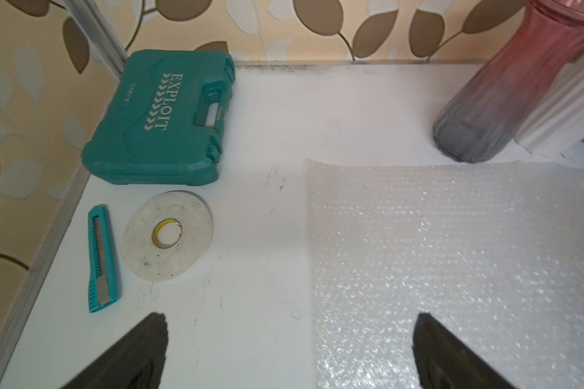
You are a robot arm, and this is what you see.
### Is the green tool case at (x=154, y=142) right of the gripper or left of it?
left

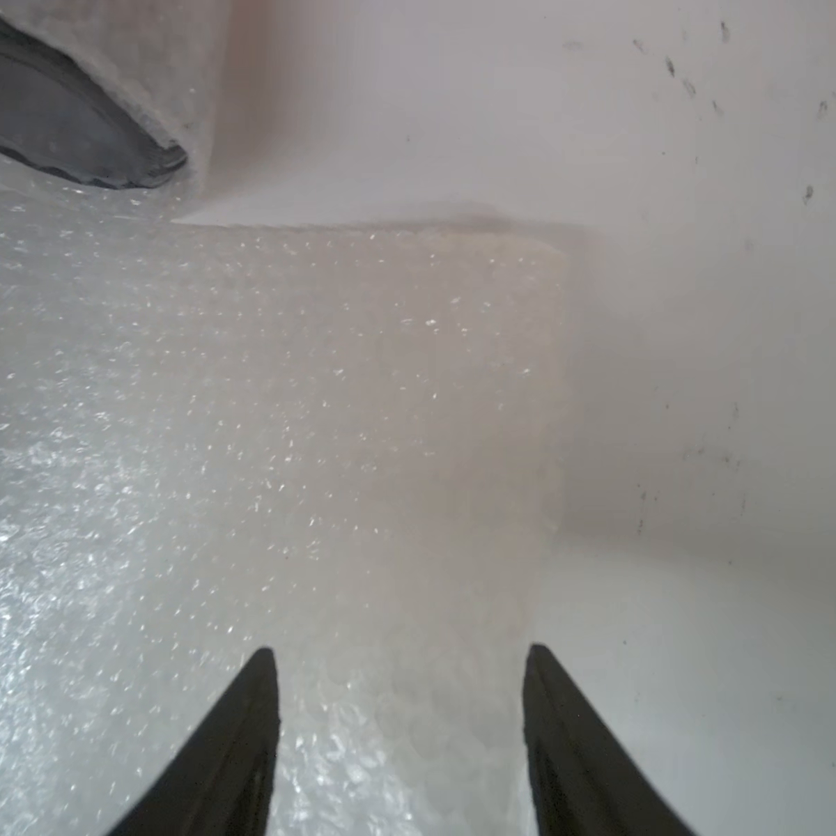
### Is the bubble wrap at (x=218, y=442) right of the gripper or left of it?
left

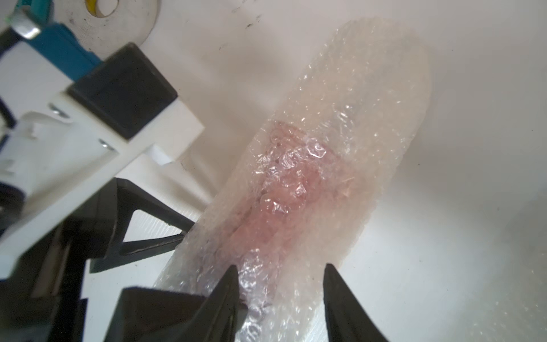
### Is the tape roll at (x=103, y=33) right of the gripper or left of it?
left

